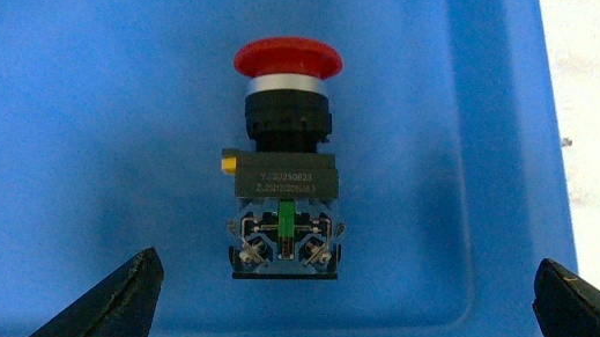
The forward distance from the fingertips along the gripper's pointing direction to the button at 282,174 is 43 millimetres.
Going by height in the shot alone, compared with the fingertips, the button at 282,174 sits higher.
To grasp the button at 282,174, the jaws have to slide left.
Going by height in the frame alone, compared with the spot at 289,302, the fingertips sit higher.
